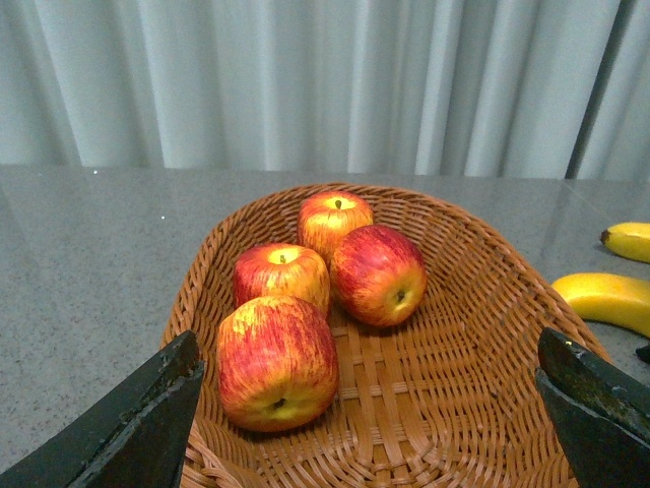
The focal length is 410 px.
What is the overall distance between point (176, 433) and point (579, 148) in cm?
74.1

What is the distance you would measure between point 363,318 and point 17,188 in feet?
1.86

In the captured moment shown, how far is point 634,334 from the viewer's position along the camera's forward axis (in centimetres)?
32.8

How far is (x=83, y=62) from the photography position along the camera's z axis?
590mm

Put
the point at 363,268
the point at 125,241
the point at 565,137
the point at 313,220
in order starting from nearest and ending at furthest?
the point at 363,268
the point at 313,220
the point at 125,241
the point at 565,137

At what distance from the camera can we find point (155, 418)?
74mm

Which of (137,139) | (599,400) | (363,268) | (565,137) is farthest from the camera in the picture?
(137,139)

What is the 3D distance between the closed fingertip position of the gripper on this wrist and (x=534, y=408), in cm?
4.1

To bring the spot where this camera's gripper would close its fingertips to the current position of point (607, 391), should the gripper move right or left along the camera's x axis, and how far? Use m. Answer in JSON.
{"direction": "right", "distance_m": 0.044}

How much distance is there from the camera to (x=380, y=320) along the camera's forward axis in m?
0.29

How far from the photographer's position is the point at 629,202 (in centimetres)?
56.3

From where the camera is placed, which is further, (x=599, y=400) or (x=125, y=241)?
(x=125, y=241)

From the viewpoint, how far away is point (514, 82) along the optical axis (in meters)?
0.59

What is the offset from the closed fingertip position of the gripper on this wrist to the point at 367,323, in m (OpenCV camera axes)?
(0.023, 0.033, 0.198)

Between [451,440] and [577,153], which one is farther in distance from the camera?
[577,153]

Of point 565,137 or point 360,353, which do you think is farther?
point 565,137

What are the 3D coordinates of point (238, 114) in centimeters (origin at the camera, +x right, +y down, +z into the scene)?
(-13.9, -21.8, 64.9)

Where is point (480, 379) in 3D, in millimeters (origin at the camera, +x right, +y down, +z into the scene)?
(103, 86, 267)

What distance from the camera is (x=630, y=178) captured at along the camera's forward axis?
67.3 cm

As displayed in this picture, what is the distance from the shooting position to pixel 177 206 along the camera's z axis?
527 mm

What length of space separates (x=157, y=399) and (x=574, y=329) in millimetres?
230

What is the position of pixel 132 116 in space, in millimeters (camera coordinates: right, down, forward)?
(-316, -220, 662)

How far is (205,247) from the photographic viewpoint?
1.031 ft

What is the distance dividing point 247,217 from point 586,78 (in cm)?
54.0

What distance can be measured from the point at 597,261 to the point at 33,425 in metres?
0.51

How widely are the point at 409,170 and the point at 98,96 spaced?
0.51 meters

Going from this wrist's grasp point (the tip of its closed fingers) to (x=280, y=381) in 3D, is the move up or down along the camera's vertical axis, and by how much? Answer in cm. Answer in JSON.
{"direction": "down", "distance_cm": 4.2}
